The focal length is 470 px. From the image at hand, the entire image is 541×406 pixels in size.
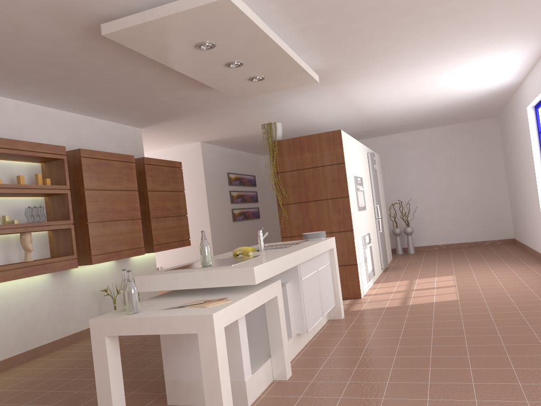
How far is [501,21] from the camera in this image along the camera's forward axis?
158 inches

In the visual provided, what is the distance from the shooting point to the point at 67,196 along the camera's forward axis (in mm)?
4580

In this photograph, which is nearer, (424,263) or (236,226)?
(424,263)

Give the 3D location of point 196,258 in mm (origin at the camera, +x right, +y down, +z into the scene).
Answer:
(-1283, 961, 8156)

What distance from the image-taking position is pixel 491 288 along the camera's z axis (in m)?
5.16

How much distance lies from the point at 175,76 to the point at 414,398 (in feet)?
11.1

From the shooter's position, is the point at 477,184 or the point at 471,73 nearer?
the point at 471,73

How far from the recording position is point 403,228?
9855mm

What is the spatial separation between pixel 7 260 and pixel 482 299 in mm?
4536

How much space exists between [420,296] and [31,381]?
386cm

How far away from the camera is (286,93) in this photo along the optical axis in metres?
5.53

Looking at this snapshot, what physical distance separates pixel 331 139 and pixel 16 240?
3.49 meters

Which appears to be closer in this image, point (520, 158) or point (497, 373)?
point (497, 373)

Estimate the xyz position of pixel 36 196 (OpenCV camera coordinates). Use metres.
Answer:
(-2.29, -0.06, 4.59)

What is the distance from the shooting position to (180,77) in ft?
14.7

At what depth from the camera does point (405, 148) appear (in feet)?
32.2

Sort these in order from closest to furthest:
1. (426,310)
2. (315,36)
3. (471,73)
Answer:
(315,36) < (426,310) < (471,73)

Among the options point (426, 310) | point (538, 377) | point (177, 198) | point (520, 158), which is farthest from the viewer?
point (520, 158)

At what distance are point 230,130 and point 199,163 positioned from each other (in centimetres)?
106

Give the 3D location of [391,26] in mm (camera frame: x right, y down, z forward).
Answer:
(985, -1438, 3824)

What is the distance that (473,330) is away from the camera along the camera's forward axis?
145 inches

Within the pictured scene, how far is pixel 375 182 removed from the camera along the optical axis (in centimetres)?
748

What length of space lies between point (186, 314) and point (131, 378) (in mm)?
1539
